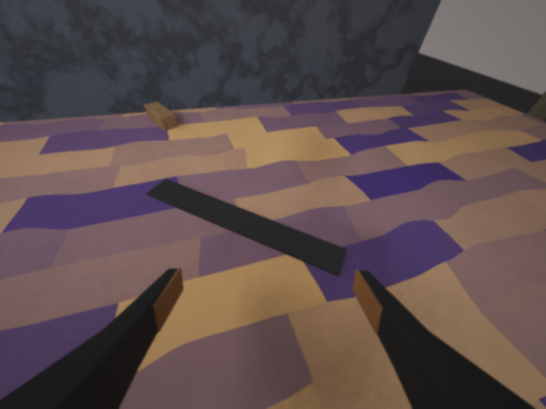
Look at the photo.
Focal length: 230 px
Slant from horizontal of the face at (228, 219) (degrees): 0°
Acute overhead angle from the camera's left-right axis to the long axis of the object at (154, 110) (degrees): 46°
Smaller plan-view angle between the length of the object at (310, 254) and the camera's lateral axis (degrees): 25°
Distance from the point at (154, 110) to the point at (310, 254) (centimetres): 33.6 cm
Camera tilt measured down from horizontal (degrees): 45°
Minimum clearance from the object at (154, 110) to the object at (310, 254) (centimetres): 12.8 cm
